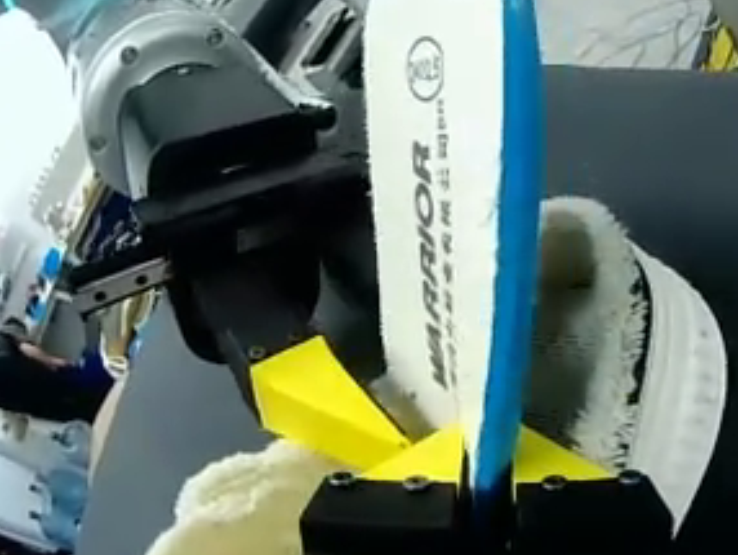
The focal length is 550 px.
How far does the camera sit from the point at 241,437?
1.069ft

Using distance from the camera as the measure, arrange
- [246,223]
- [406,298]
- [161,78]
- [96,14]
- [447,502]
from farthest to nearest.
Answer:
[96,14]
[161,78]
[246,223]
[406,298]
[447,502]

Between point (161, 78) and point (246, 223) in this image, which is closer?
point (246, 223)

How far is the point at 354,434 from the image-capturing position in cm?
11.9

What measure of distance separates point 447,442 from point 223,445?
27.7 cm

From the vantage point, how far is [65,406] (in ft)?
9.94

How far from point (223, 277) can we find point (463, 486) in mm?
98

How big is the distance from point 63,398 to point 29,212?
180.3 cm

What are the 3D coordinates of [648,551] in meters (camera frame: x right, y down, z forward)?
(0.039, 0.043, 0.067)

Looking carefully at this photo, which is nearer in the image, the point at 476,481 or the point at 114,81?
the point at 476,481

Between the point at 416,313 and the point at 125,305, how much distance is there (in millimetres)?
1225

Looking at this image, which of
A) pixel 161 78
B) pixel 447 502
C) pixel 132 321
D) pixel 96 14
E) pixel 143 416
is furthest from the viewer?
pixel 132 321

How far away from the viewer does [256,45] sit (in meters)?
1.15

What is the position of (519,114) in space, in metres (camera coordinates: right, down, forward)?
(0.022, -0.024, 0.076)

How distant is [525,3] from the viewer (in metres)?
0.07

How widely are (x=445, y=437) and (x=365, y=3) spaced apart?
4.676 feet

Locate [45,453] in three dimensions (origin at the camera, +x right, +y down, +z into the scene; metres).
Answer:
(-2.269, 1.204, 3.123)

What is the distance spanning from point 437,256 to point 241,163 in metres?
0.11

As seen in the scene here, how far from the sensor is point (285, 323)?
0.460 feet

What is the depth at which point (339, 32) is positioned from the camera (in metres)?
1.98

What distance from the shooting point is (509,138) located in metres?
0.08

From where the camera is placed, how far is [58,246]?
3.94 metres

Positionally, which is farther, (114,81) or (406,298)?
(114,81)
